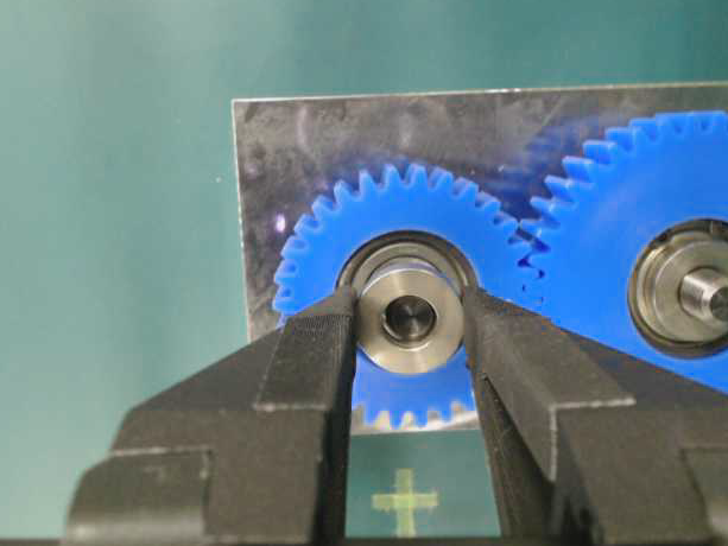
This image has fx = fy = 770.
### Length of the straight line joining the larger blue gear at (692, 208) and the grey metal base plate at (274, 146)? Tell me briefly.
My estimate is 10.8 cm.

### The grey metal base plate at (274, 146) and the smaller blue gear at (399, 248): which is further from the camera? Tell me briefly.
The grey metal base plate is the farther one.

### Okay, pixel (682, 389) versus the larger blue gear at (692, 208): which one's closer to the camera? Tell me briefly.
Pixel (682, 389).

### How far is pixel (289, 327) to the smaller blue gear at (399, 248)? Tell me briefly.
The distance is about 6.2 cm.

### Of the washer at (407, 317) and pixel (628, 31), which lies nearer to the camera? Tell me briefly.
The washer at (407, 317) is nearer.

